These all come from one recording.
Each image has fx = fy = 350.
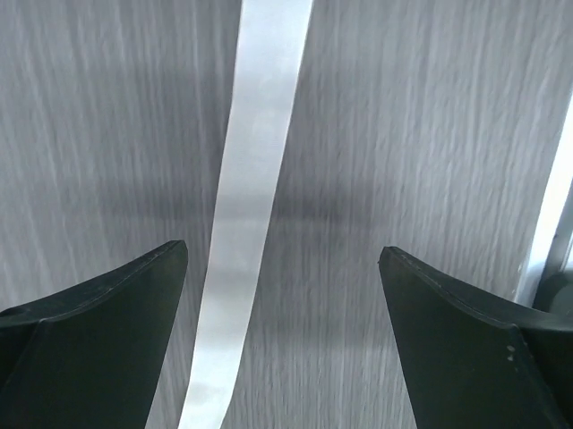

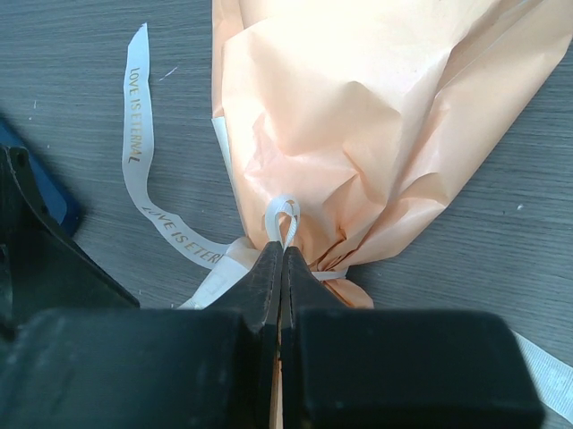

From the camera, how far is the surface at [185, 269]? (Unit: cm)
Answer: 27.7 centimetres
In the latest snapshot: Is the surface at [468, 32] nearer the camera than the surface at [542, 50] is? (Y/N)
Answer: Y
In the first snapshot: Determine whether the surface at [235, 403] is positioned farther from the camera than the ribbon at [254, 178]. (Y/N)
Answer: Y
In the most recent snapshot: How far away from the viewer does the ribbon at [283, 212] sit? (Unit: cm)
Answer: 15.9 centimetres
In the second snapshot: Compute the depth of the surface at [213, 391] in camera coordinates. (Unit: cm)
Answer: 3.2 centimetres
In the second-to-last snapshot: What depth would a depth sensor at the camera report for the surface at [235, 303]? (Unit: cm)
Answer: 18.1 centimetres
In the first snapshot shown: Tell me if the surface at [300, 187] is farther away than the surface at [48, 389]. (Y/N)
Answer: Y
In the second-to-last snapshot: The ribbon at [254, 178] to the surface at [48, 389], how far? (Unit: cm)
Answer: 11.0 centimetres
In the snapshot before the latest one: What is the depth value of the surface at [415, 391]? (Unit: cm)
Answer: 11.2 centimetres
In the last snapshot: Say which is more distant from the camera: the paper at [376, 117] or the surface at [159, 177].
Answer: the surface at [159, 177]
